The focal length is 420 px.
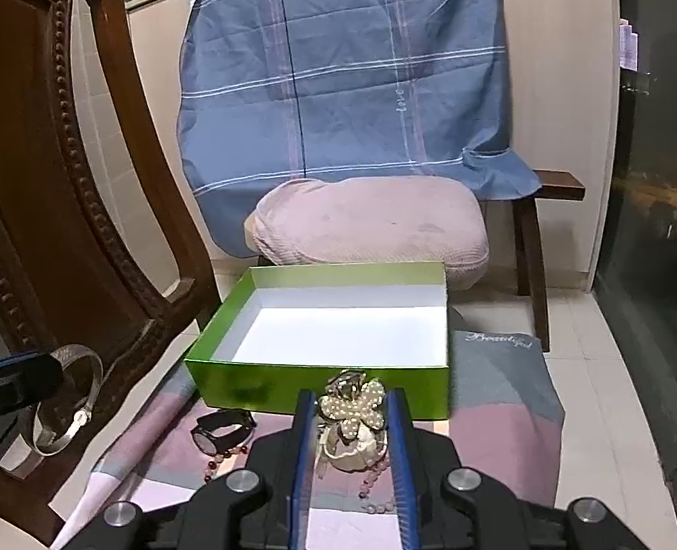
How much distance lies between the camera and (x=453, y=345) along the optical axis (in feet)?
1.582

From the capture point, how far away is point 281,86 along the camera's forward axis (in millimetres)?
1096

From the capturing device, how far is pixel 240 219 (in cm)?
112.2

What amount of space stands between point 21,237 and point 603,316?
4.728 ft

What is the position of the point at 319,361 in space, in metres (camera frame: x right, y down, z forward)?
(-0.024, 0.105, 0.493)

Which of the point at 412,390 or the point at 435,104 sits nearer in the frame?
the point at 412,390

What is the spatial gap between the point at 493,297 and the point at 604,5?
3.303ft

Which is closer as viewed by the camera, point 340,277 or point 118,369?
point 118,369

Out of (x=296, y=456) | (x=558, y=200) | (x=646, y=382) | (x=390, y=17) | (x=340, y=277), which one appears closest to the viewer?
(x=296, y=456)

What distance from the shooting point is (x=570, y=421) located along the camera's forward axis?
0.829 metres

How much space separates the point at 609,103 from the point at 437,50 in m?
0.533

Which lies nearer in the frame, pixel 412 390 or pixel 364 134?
pixel 412 390

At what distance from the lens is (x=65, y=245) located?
0.341 m

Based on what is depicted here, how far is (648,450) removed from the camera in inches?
27.49

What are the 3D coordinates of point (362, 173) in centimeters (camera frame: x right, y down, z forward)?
(6.3, -27.4, 109.3)

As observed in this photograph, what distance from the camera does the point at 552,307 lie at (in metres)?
1.216

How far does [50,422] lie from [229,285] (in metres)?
1.244

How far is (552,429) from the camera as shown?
37.6cm

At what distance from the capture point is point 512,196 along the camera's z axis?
36.30 inches

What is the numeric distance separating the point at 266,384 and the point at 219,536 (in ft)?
1.167

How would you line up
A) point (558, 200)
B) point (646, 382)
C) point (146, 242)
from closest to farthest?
1. point (646, 382)
2. point (558, 200)
3. point (146, 242)

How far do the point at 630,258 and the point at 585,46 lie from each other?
2.091ft

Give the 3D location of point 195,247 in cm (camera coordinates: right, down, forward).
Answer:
(-18.9, -3.8, 52.4)
